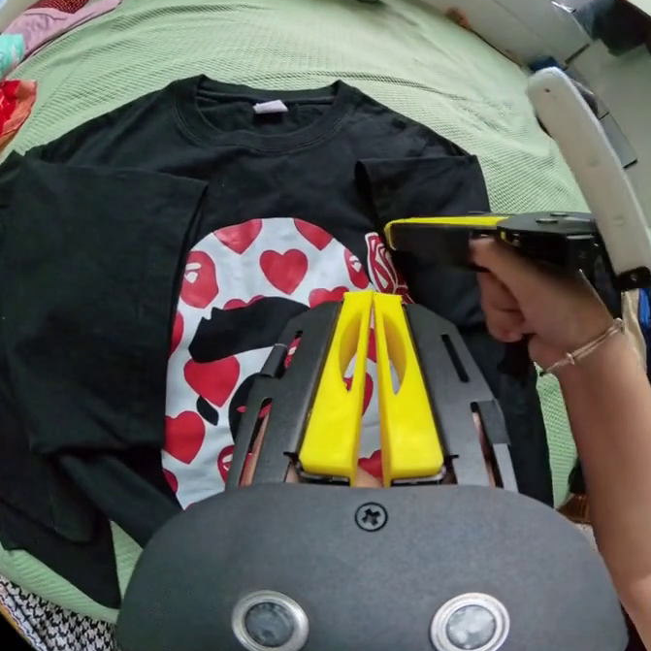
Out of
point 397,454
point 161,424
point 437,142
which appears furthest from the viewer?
point 437,142

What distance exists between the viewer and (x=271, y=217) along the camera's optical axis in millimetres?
222

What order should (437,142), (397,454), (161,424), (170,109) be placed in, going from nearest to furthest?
(397,454) < (161,424) < (170,109) < (437,142)

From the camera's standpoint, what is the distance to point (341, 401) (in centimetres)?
7.9

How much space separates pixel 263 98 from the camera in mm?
240

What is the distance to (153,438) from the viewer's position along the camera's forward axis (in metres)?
0.16

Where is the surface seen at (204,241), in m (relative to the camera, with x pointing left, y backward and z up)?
(0.098, -0.202, 0.065)

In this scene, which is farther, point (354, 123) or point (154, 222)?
point (354, 123)

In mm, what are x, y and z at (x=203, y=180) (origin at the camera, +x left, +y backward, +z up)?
(110, -205, 120)

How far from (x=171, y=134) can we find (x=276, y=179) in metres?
0.12

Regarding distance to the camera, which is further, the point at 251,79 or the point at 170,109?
the point at 251,79

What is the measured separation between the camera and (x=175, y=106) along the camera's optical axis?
0.21 meters

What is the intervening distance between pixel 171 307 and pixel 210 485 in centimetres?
13.6

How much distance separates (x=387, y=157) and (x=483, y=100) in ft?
1.47

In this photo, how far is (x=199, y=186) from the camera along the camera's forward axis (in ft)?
0.65

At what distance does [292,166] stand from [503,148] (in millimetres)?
410

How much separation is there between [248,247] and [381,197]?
14.2cm

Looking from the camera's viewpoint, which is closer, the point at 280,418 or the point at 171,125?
the point at 280,418

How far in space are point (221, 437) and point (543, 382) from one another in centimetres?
38.4

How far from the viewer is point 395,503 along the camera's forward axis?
49 millimetres

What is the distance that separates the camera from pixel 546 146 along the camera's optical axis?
1.488 feet

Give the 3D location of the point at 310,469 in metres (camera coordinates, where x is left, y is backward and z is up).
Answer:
(0.005, -0.066, -0.037)

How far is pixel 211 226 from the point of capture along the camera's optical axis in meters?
0.20
